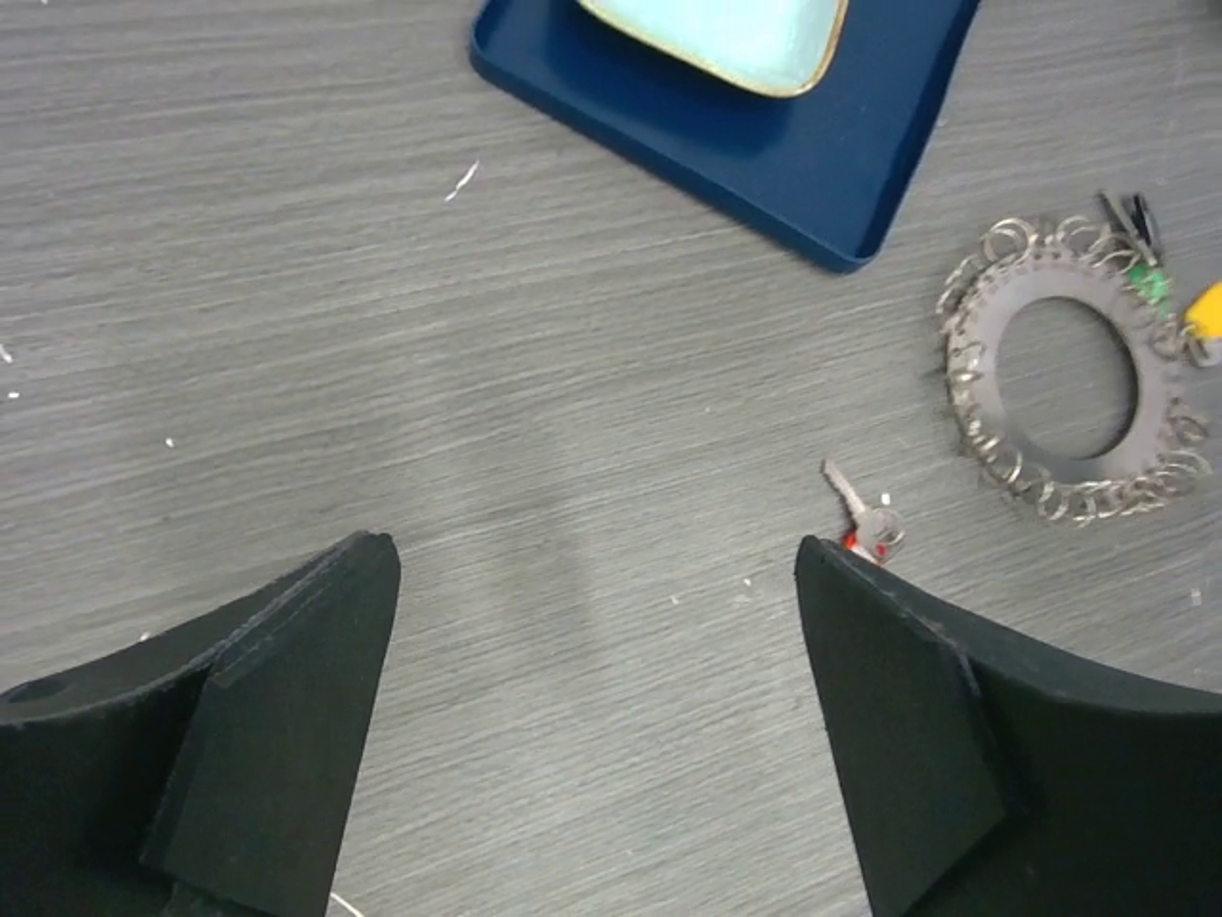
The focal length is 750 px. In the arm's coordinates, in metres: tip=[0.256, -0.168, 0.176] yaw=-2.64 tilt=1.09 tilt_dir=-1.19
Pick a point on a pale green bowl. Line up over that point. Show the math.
Pale green bowl: pixel (766, 46)
Where the gripper would land: (509, 582)
Gap right in the image: about 0.110 m
Gap up in the image: about 0.249 m
Image right, in the arm's axes = (cos(yaw), sin(yaw)) = (cos(-2.64), sin(-2.64)) = (-0.877, -0.481)
Image up, in the arm's axes = (-sin(yaw), cos(yaw)) = (0.481, -0.877)
Move = gap right * image right + gap up * image up = 0.110 * (-0.877, -0.481) + 0.249 * (0.481, -0.877) = (0.023, -0.271) m
Goal = tip + move = (0.256, -0.168) + (0.023, -0.271) = (0.279, -0.439) m
Distance to move = sqrt(0.023^2 + (-0.271)^2) = 0.272 m
Lined up to begin with (within 0.02 m)? 0.272 >= 0.02, so no
